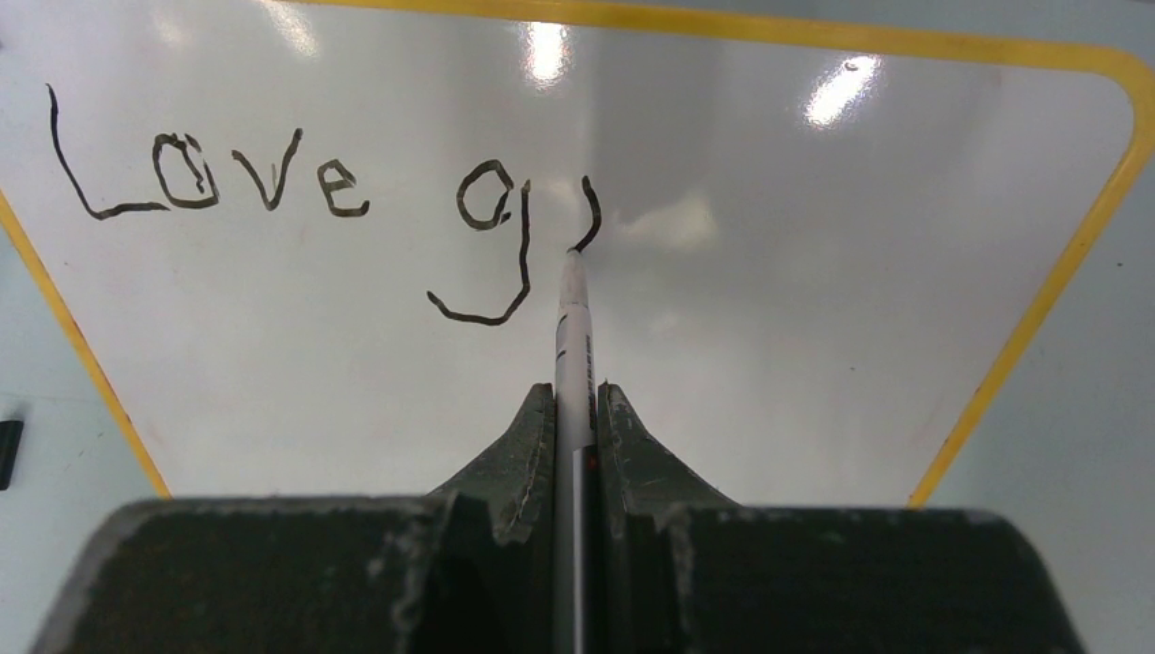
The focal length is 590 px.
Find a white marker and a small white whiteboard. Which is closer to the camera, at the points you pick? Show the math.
White marker: pixel (575, 395), depth ≈ 13.0 cm
Small white whiteboard: pixel (851, 176), depth ≈ 16.8 cm
Comparison: 13.0 < 16.8
Closer: white marker
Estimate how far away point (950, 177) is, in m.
0.17
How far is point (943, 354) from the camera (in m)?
0.20
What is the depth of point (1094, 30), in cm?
38.7
